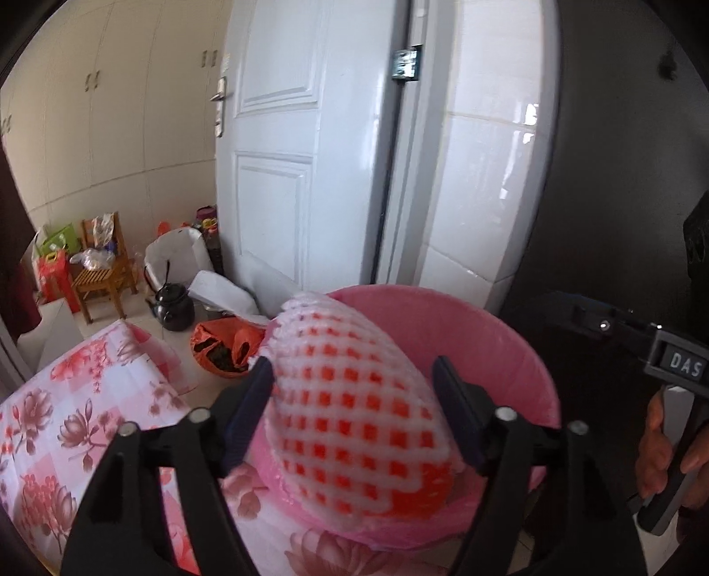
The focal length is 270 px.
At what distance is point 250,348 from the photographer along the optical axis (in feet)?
2.905

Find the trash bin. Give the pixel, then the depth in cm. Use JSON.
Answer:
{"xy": [509, 341], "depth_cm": 23.6}

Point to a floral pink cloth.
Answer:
[48,425]

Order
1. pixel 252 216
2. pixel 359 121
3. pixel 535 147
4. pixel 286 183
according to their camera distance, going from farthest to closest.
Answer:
1. pixel 252 216
2. pixel 286 183
3. pixel 359 121
4. pixel 535 147

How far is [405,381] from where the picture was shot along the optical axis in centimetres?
10.8

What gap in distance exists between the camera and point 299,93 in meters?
0.626

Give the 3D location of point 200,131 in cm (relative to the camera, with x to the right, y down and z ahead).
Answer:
(-101.4, -106.6, 137.1)

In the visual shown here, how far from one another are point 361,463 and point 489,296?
1.631 feet

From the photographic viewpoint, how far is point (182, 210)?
61.57 inches

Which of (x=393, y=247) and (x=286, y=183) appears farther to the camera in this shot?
(x=286, y=183)

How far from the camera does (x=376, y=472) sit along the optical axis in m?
0.083

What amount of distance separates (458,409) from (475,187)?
491 millimetres

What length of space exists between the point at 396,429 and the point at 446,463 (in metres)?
0.025

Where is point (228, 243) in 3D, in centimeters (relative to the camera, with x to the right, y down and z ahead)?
(-62.1, -24.3, 124.4)

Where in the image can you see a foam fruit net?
(354,398)

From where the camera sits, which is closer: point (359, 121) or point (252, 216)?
point (359, 121)

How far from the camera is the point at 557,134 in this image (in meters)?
0.316

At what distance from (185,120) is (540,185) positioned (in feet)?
6.308

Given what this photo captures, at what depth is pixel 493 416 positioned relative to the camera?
0.239 ft

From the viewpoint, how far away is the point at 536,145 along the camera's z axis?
1.110 feet
